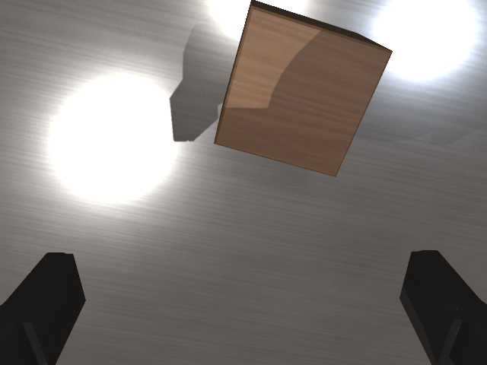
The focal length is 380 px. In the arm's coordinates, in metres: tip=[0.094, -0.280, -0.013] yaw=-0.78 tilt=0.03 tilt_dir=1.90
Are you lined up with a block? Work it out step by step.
Block: at (298, 89)
Where the gripper would land: (245, 176)
Error right in the picture ≈ 0.016 m
Error up in the picture ≈ 0.048 m
Picture right, in the arm's axes = (cos(yaw), sin(yaw)) = (cos(-0.78), sin(-0.78)) = (0.711, -0.703)
Picture up, in the arm's axes = (-sin(yaw), cos(yaw)) = (0.703, 0.711)
Move = error right × picture right + error up × picture up = 0.016 × (0.711, -0.703) + 0.048 × (0.703, 0.711) = (0.045, 0.023) m
Target = tip + move = (0.094, -0.280) + (0.045, 0.023) = (0.139, -0.257) m
Distance to move = √(0.045² + 0.023²) = 0.051 m
Lined up (within 0.02 m)? 0.051 ≥ 0.02, so no
